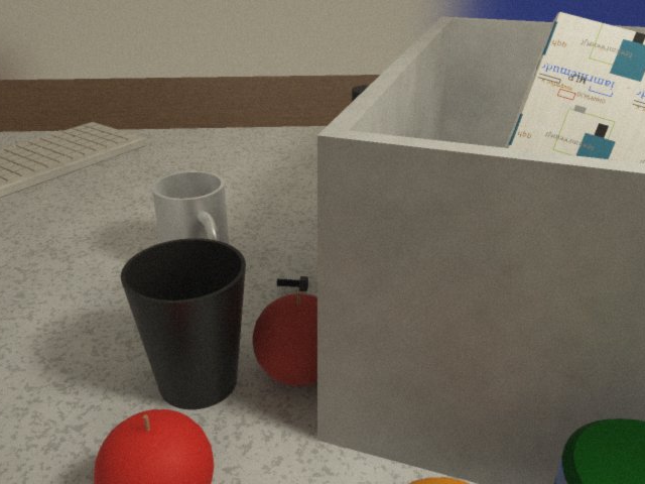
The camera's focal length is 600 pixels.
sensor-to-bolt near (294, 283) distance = 57.8 centimetres
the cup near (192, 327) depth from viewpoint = 39.6 centimetres
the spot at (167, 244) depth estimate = 44.9 centimetres
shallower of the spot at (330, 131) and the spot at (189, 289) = the spot at (330, 131)
